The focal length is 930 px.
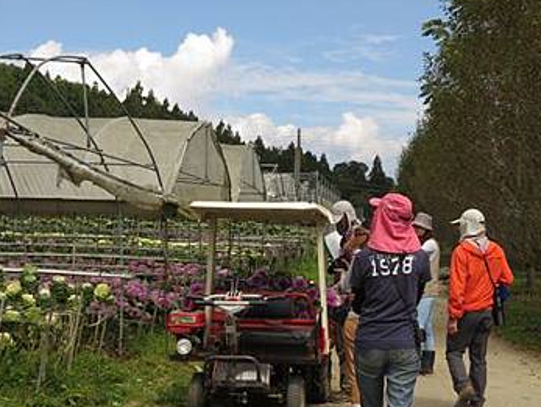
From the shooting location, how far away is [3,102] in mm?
34645

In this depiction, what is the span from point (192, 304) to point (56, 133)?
16.2m

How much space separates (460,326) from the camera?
8.90m

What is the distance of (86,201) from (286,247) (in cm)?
860

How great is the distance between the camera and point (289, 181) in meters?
57.4

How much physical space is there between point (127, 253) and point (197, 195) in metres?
4.94

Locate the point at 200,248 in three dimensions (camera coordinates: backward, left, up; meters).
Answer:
(-20.26, 1.52, -0.99)

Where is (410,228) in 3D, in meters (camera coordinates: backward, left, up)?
(-6.34, -0.96, -0.17)

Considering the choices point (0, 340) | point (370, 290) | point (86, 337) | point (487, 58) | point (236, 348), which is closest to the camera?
point (370, 290)

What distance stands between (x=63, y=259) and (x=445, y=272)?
77.0 ft

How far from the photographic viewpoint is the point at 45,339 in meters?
8.88

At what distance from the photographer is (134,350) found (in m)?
11.5

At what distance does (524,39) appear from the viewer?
1598 cm

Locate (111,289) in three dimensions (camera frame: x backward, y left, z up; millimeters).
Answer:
(-11432, 1943, -1052)

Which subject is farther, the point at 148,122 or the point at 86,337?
the point at 148,122

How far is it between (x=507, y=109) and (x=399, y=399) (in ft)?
42.7

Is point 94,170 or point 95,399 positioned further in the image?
point 94,170

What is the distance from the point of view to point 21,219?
73.3 feet

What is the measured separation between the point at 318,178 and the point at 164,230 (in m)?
45.3

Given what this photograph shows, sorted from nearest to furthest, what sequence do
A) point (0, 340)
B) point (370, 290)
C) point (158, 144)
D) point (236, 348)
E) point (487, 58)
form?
point (370, 290), point (236, 348), point (0, 340), point (487, 58), point (158, 144)

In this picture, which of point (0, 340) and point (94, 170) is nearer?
point (0, 340)

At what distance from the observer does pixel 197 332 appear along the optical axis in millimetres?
8273

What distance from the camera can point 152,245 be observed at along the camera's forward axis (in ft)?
64.4
